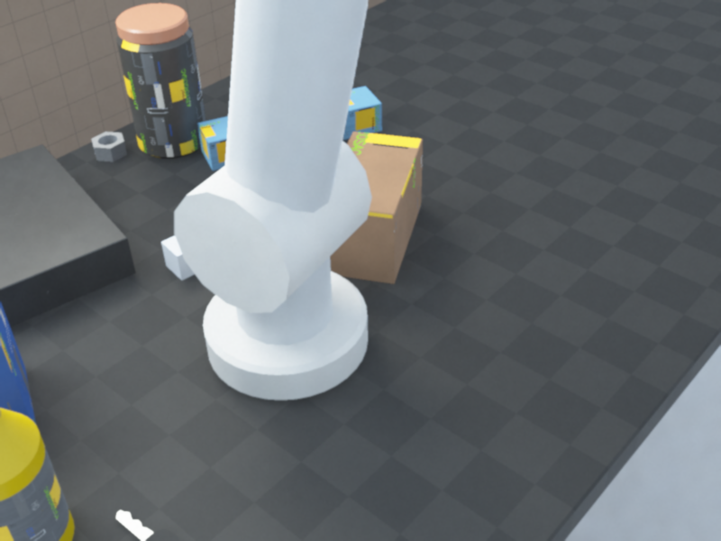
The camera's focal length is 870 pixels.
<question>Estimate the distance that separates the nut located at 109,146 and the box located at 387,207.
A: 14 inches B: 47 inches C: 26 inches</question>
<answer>A</answer>
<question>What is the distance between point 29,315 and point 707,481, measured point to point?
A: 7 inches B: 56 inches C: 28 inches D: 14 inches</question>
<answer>B</answer>
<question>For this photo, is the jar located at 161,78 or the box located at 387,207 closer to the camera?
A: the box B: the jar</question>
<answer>A</answer>
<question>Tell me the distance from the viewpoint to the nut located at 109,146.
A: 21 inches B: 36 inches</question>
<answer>B</answer>
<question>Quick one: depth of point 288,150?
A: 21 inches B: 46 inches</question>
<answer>A</answer>
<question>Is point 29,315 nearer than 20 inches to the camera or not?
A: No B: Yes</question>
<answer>A</answer>
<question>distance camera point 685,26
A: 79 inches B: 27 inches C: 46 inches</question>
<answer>C</answer>
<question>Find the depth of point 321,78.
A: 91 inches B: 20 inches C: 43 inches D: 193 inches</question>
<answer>B</answer>
